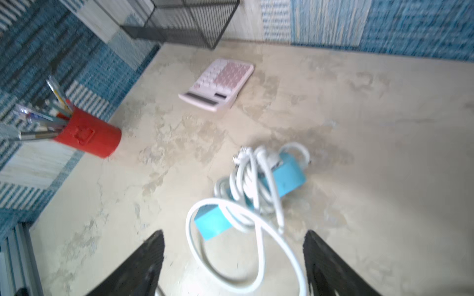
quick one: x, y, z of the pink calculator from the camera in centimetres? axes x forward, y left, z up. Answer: [36.2, 4.6, 10.8]
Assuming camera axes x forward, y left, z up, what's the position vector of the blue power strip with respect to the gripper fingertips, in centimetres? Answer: [12.7, 3.1, -4.4]
